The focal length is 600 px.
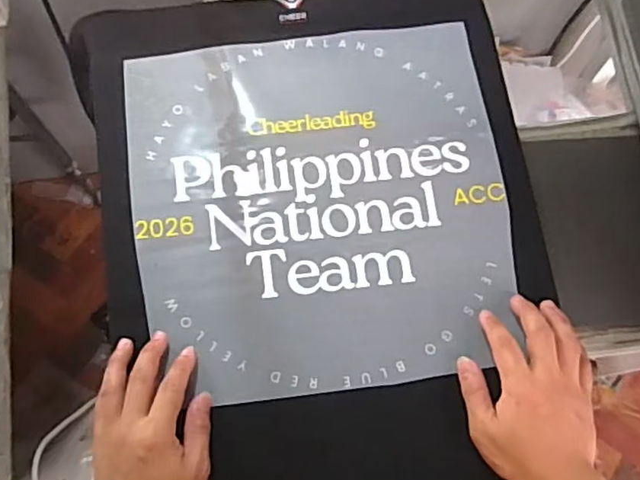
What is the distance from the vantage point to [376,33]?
0.650 meters

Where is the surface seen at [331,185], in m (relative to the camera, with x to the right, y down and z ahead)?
(0.011, -0.051, 0.594)

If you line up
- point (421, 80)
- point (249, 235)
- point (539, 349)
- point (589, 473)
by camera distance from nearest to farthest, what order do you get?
point (589, 473)
point (539, 349)
point (249, 235)
point (421, 80)

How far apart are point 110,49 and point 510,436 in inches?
20.96

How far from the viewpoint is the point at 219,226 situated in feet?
1.897

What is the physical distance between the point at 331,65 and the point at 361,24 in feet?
0.209

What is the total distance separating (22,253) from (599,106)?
136.9 cm

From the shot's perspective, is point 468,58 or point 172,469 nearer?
point 172,469

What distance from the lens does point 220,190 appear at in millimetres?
591

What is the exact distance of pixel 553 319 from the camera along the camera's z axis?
1.741ft

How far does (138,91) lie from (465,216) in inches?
13.72

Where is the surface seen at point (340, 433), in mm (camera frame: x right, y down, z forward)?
(20, 188, 567)

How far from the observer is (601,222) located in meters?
0.719

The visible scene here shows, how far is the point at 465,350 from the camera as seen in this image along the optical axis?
54.2 centimetres

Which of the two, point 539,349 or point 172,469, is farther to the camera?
point 539,349

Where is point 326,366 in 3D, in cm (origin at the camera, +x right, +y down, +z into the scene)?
(0.6, 11.5, 53.7)

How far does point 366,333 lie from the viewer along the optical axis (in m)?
0.549

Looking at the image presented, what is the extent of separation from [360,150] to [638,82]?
12.68 inches

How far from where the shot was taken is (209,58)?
25.02 inches

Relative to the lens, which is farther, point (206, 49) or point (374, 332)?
point (206, 49)

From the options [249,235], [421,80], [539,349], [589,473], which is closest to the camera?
[589,473]

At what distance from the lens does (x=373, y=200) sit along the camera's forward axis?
0.590 m

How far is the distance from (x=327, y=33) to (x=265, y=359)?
34.7 centimetres
